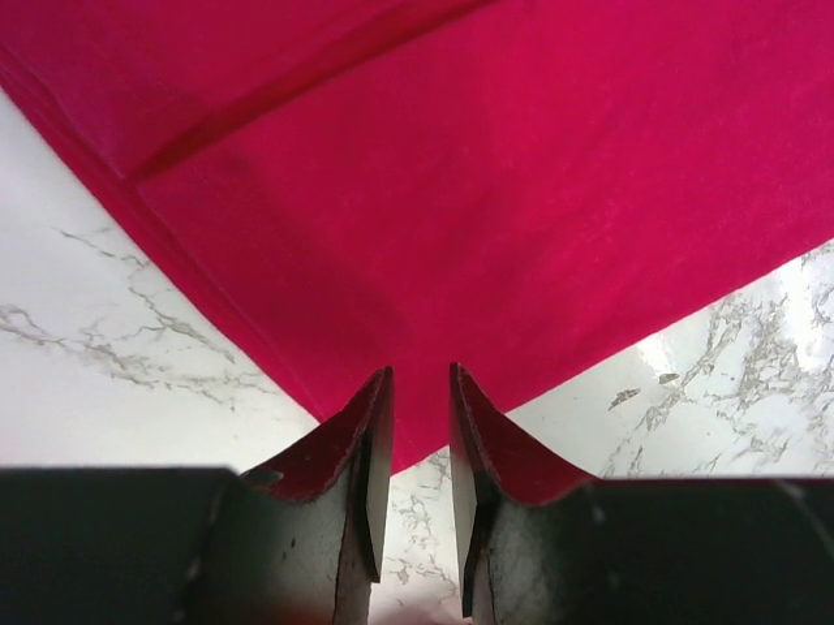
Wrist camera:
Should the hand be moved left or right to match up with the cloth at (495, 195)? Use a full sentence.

Relative to the gripper, the cloth at (495, 195) is on the right.

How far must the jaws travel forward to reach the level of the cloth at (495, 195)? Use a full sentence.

The forward distance from the fingertips along the approach axis to the cloth at (495, 195) is 4.5 cm.

